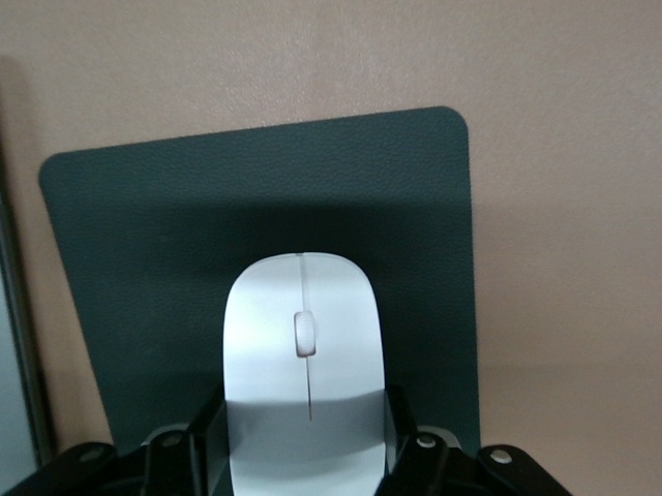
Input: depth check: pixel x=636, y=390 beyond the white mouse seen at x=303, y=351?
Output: yep
